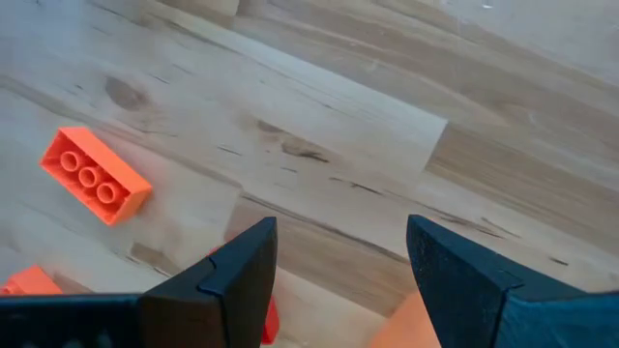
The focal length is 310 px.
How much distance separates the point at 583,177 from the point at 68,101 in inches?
13.27

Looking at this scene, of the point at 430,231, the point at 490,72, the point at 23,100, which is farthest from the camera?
the point at 23,100

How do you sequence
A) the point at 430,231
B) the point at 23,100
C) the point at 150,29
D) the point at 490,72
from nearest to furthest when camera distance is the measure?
the point at 430,231, the point at 490,72, the point at 150,29, the point at 23,100

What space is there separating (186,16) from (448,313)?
21.5 centimetres

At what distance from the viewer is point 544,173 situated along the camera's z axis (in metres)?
0.181

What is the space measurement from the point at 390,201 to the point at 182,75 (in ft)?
0.517

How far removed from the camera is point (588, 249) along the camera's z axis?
18.3cm

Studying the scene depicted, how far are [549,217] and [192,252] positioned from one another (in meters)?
0.232

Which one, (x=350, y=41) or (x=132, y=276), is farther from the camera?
(x=132, y=276)

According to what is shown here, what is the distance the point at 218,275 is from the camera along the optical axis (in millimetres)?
66

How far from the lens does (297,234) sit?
211 millimetres

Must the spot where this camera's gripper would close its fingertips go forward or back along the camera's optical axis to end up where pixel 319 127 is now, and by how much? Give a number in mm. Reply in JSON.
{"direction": "forward", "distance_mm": 88}

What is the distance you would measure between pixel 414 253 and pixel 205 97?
16.6 cm

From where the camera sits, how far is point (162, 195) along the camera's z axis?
0.729 ft

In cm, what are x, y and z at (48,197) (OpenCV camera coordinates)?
(-20.2, 1.7, 23.7)

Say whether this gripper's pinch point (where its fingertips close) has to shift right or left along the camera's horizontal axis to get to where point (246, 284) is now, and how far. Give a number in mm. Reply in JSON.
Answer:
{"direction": "left", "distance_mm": 26}

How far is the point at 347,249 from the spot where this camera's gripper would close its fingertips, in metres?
0.103

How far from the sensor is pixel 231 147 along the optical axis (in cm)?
20.8

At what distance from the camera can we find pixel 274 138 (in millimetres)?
203

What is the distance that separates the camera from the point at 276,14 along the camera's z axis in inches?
7.49

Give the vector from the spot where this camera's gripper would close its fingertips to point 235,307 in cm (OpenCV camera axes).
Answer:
(-2.7, 0.9, -4.3)

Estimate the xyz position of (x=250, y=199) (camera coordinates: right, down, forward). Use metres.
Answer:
(-0.043, 0.016, 0.212)

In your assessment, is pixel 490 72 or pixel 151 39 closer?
pixel 490 72

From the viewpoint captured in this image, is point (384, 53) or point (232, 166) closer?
point (384, 53)

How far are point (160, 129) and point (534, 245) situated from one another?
25.1cm

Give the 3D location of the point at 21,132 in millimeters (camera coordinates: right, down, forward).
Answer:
(-218, -32, 232)

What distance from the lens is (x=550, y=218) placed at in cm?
18.4
